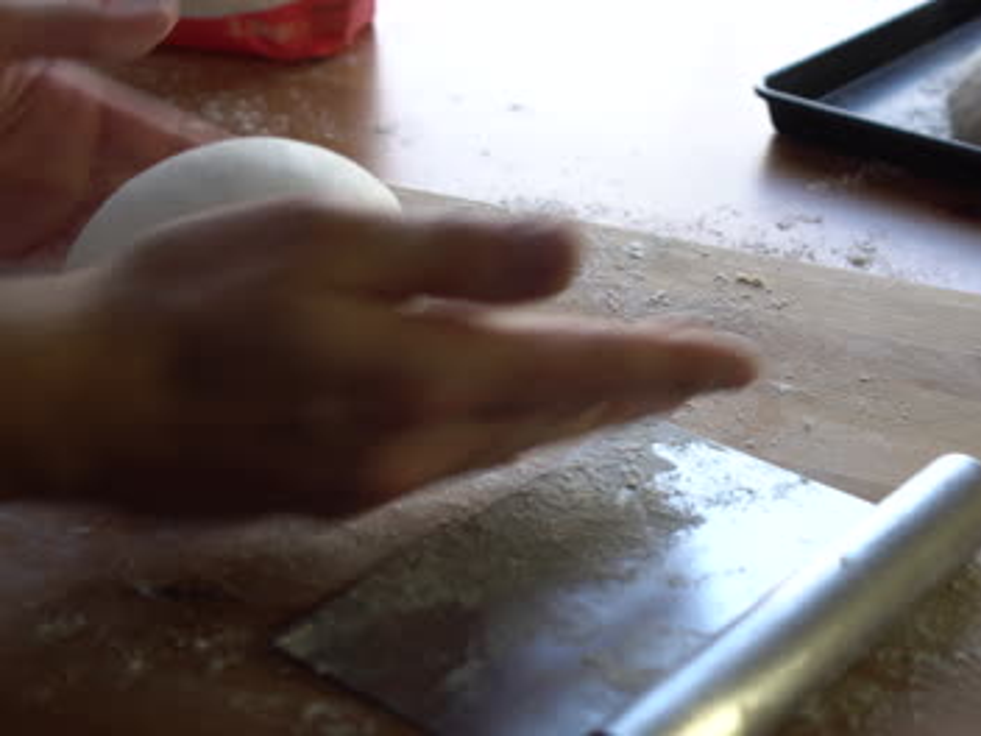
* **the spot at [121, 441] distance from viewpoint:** 20.5in.
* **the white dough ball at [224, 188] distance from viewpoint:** 28.6in.
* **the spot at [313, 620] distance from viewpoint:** 24.2in.
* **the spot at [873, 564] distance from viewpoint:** 24.0in.
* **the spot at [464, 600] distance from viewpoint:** 24.5in.
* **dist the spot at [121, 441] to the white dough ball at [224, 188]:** 8.8in.
